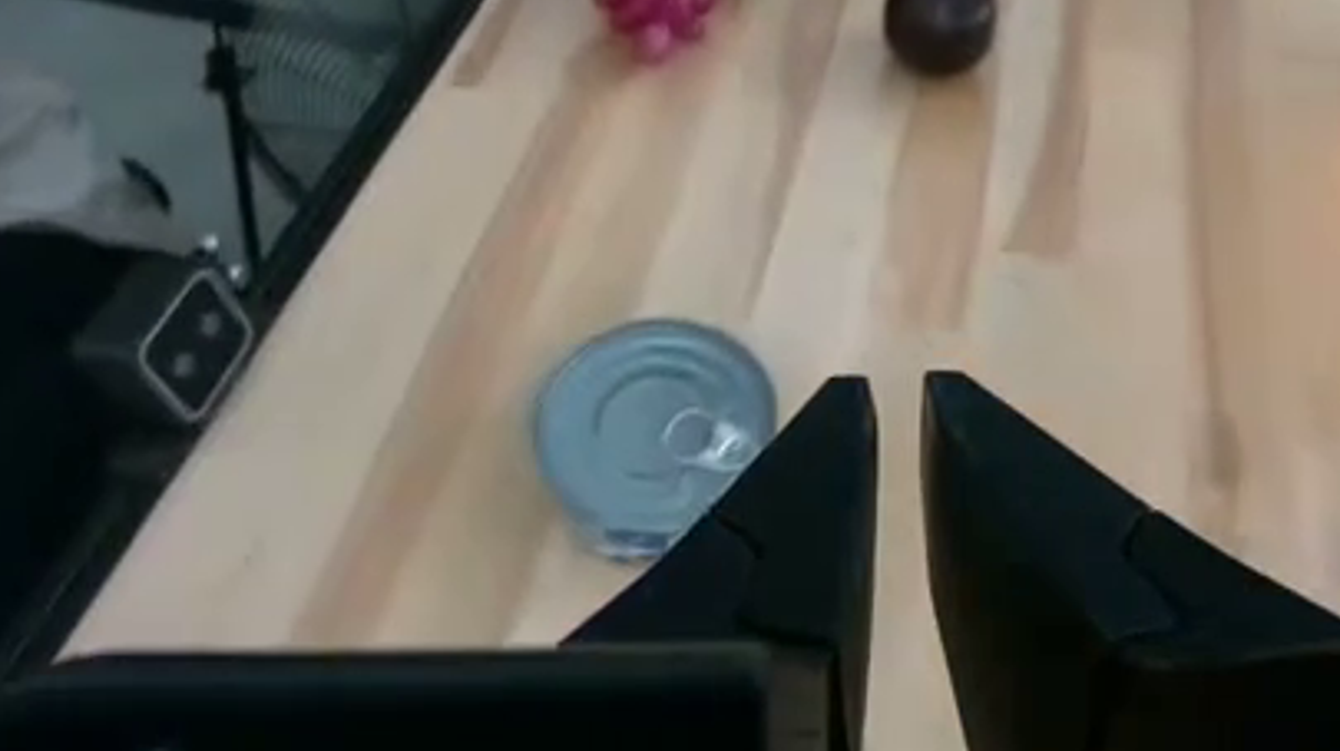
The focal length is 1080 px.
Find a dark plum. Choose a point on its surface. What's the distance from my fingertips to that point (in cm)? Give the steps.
Where the fingertips would meet: pixel (921, 433), depth ≈ 10.9 cm
Dark plum: pixel (938, 18), depth ≈ 51.1 cm
Ahead = object depth - fingertip depth = 51.1 - 10.9 = 40.2 cm
Right of the fingertips ≈ 4.7 cm
Down from the fingertips ≈ -12.8 cm
Total distance = sqrt(ahead^2 + right^2 + down^2) = sqrt(40.2^2 + 4.7^2 + (-12.8)^2) = 42.4 cm
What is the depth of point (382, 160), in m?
0.49
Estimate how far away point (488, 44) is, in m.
0.55
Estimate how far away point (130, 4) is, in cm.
187.2
